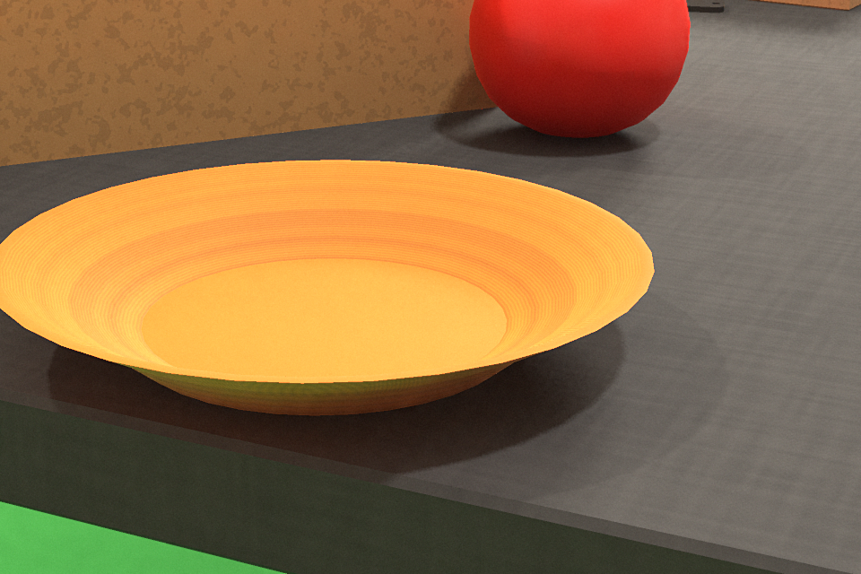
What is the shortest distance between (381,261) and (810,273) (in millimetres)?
118

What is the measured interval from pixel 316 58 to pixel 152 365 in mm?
270

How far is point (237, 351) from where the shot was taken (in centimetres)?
38.3

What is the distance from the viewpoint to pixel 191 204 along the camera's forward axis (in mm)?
449

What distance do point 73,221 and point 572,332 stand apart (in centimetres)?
14.7

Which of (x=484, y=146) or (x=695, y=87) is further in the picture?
(x=695, y=87)

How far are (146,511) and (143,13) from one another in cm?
23.5

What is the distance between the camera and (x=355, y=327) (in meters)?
0.40

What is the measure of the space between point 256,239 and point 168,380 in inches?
3.86

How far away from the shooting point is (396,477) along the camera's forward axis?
13.11 inches

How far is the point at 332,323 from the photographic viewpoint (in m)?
0.40

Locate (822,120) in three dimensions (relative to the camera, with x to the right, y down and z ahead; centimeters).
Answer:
(14.7, -6.2, 60.7)

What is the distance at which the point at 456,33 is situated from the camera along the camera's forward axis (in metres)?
0.60

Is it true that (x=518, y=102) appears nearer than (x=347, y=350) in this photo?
No

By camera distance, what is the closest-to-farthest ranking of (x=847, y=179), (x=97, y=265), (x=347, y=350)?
1. (x=347, y=350)
2. (x=97, y=265)
3. (x=847, y=179)

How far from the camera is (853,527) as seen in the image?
31.4 centimetres

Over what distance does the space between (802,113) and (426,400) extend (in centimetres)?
30.4

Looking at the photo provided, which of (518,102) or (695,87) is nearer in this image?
(518,102)

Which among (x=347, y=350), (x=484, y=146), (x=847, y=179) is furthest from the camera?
(x=484, y=146)

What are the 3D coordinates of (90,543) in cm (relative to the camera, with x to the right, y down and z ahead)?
(-43.6, 32.9, 208.1)

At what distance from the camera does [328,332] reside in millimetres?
395

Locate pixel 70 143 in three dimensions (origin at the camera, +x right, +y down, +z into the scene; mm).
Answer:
(-122, -48, 550)

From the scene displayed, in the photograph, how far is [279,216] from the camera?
0.45 m
